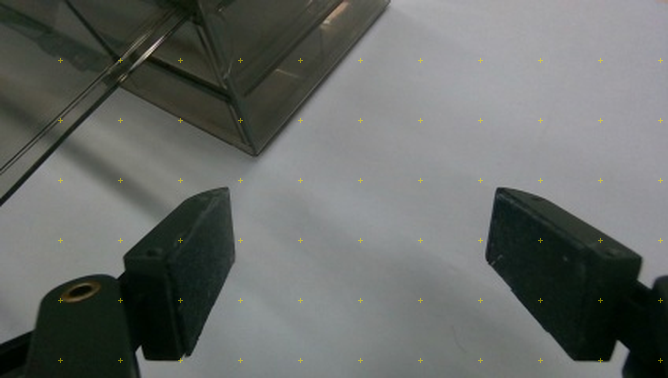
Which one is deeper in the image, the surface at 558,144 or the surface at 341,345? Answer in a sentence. Out of the surface at 341,345 and the surface at 558,144, the one further from the camera is the surface at 558,144.
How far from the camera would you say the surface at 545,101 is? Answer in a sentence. The photo places the surface at 545,101 at a depth of 17.7 cm.
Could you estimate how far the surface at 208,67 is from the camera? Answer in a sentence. The surface at 208,67 is at a depth of 12.3 cm.
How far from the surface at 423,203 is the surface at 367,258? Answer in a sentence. The straight-line distance between the surface at 367,258 and the surface at 423,203 is 3.5 cm.
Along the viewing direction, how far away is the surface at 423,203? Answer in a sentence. The distance between the camera and the surface at 423,203 comes out to 15.1 cm.
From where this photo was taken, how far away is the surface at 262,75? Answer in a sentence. The camera sees the surface at 262,75 at a depth of 14.0 cm.
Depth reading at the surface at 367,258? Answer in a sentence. By my estimate, the surface at 367,258 is 13.9 cm from the camera.
